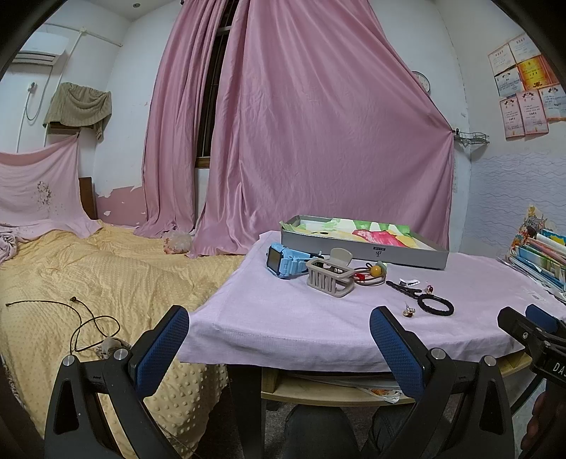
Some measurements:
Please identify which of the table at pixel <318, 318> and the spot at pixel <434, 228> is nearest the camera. The table at pixel <318, 318>
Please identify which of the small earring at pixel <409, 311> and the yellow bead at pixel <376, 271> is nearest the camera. The small earring
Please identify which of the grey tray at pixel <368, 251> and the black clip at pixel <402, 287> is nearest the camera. The black clip
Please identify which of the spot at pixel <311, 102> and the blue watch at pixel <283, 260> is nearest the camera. The blue watch at pixel <283, 260>
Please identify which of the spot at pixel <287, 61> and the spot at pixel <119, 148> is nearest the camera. The spot at pixel <287, 61>
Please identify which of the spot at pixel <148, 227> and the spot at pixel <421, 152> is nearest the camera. The spot at pixel <421, 152>
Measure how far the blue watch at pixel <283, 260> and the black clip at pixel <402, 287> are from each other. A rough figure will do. 17 cm
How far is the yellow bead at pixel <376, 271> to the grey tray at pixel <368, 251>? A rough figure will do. 6 cm
